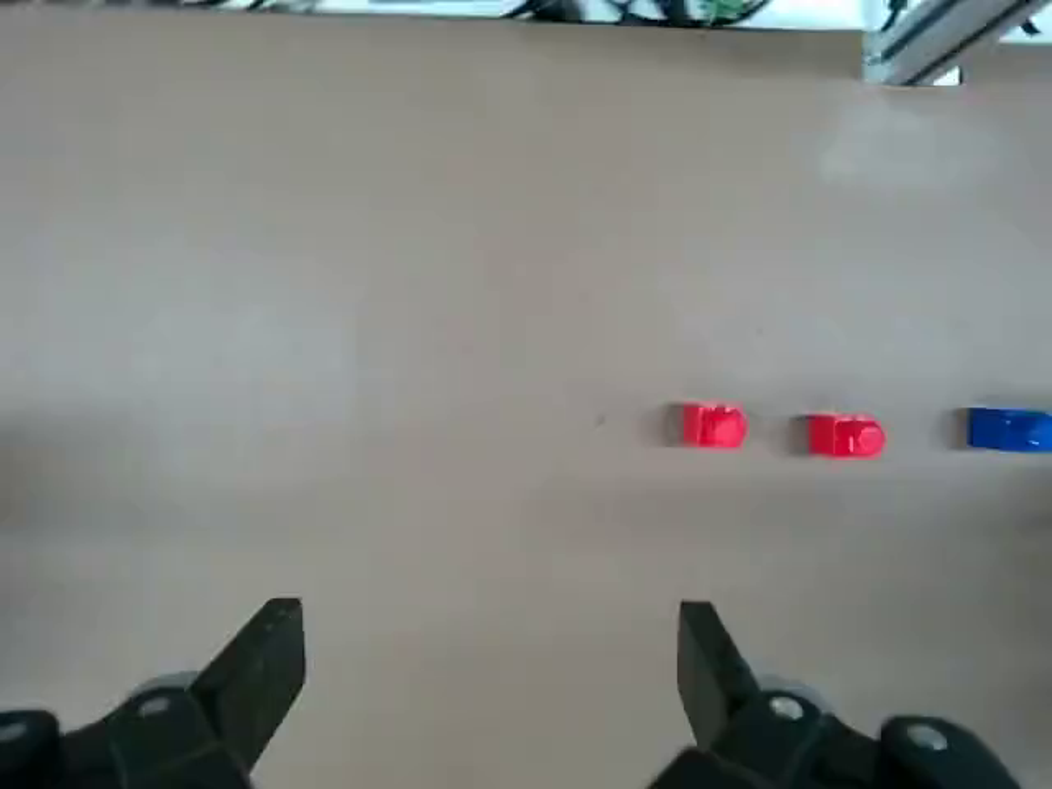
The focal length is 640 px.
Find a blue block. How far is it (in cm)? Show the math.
Pixel: (995, 428)
Edges: (1010, 410), (1010, 451)
Span in the image = 451 - 410 = 41 px
True span ≈ 3.4 cm
Depth = focal length · true span / span in the image = 640 · 3.4 / 41 = 53.1 cm
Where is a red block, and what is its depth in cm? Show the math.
Pixel: (839, 434)
Edges: (847, 415), (847, 456)
Span in the image = 456 - 415 = 41 px
True span ≈ 3.2 cm
Depth = focal length · true span / span in the image = 640 · 3.2 / 41 = 50.0 cm
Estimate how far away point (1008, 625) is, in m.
0.56
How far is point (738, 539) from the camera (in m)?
0.53
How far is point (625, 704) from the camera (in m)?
0.53
